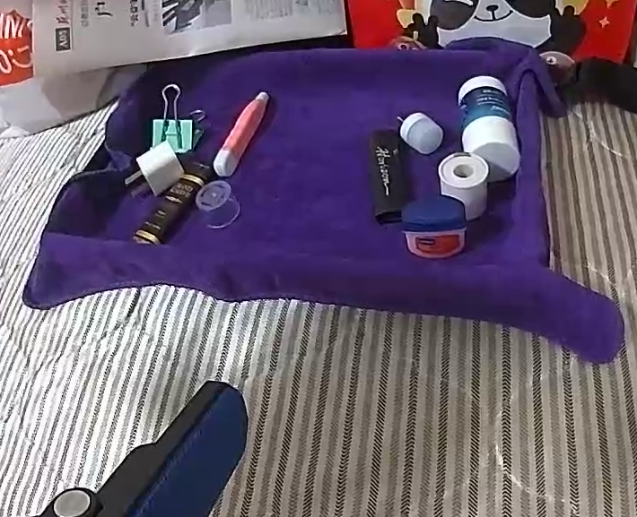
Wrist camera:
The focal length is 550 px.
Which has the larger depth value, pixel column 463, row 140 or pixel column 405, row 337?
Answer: pixel column 463, row 140
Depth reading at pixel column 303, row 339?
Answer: 311 mm
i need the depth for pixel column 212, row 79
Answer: 456 mm
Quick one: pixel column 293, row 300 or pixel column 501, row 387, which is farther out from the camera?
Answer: pixel column 293, row 300
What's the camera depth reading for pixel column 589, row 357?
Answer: 257 mm
